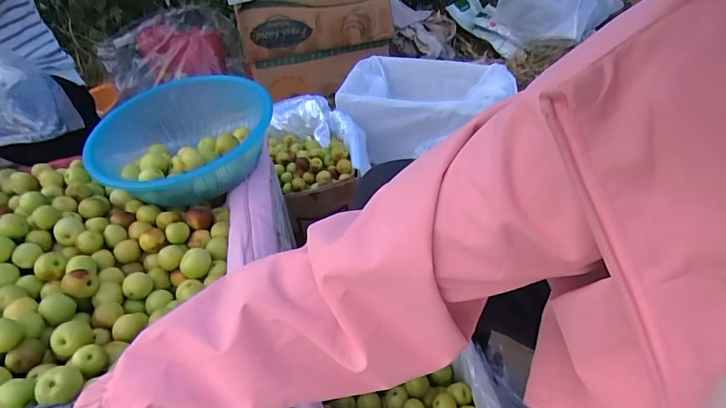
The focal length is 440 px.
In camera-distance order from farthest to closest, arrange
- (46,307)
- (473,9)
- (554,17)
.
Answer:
1. (473,9)
2. (554,17)
3. (46,307)

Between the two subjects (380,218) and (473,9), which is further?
(473,9)

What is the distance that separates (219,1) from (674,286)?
2.35 m

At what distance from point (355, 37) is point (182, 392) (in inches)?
61.34

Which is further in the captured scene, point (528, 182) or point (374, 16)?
point (374, 16)

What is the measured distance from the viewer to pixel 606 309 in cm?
22.8

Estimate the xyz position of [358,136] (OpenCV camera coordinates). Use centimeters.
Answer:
(-1.1, -17.3, 112.5)

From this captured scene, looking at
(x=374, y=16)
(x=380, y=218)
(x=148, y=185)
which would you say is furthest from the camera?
(x=374, y=16)

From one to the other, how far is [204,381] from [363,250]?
0.14 meters

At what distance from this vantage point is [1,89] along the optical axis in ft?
2.67

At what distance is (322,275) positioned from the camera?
0.933 ft

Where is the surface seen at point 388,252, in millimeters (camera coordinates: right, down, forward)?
(15, 28, 264)

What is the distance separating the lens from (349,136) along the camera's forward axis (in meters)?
1.12

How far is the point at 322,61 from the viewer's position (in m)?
1.66

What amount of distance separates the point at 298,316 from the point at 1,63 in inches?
35.52

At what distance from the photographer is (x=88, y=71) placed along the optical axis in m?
1.93

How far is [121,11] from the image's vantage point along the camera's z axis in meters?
1.97

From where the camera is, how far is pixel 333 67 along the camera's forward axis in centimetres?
169.0

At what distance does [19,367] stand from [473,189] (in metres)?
0.49

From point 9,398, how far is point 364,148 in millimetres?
879

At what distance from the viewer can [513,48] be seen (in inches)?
73.87

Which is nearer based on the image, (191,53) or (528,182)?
(528,182)

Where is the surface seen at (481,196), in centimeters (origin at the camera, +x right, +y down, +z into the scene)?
(6.3, -0.4, 23.6)
